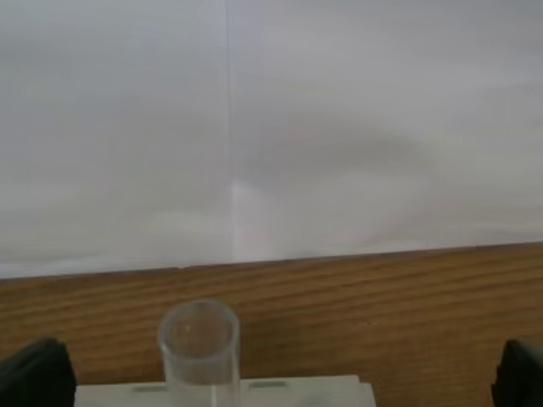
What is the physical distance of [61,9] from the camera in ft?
0.71

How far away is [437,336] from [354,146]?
115 millimetres

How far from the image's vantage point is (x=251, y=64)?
24.0 centimetres

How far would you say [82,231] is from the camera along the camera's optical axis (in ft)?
0.94

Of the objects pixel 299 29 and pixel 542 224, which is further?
pixel 542 224

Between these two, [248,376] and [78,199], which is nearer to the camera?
[248,376]

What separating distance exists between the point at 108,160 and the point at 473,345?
0.726ft

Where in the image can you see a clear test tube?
(199, 367)

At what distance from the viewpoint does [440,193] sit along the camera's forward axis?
29.9 centimetres

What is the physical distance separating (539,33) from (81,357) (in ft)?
0.94

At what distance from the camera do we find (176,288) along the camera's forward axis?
29.2 cm

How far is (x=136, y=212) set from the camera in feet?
0.93

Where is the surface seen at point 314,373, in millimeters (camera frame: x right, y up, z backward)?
(22, -87, -247)

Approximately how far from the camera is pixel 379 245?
0.32 meters

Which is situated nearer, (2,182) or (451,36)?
(451,36)

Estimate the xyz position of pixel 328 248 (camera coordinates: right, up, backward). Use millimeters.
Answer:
(37, -29, -315)

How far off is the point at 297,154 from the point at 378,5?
0.09 meters

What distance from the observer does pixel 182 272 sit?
0.995ft
